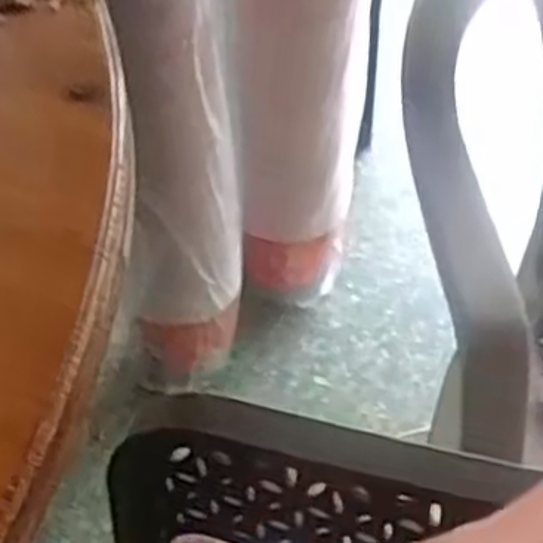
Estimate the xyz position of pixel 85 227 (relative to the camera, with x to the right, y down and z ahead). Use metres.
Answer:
(-0.077, -0.017, 0.418)

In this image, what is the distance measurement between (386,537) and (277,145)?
2.654 feet

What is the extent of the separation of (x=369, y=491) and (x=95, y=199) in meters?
0.177

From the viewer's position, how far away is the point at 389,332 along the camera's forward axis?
142.0 cm

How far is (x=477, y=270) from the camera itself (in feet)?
2.069

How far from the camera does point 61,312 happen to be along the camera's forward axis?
37.8 centimetres

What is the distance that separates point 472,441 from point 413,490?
0.806 feet

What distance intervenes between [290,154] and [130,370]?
0.356m

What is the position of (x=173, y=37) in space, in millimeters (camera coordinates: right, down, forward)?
(-91, -218, 978)

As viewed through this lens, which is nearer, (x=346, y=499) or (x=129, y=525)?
(x=346, y=499)

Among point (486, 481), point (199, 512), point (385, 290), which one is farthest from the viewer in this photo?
point (385, 290)

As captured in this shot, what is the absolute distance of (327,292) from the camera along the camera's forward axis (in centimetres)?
143.1

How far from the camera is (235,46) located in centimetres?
105.1

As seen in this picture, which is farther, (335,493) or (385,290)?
(385,290)

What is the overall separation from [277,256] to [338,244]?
0.327ft

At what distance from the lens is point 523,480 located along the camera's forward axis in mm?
432

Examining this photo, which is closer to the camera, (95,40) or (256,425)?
(256,425)

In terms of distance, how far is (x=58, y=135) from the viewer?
1.510 feet

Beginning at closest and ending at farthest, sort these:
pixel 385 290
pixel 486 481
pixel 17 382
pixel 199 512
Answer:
1. pixel 17 382
2. pixel 486 481
3. pixel 199 512
4. pixel 385 290

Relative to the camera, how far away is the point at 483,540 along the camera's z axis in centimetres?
27.2

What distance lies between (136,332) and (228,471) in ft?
2.791

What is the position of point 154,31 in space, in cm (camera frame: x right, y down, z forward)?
(-10.8, -22.1, 96.9)

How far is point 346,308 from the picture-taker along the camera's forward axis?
1438 millimetres
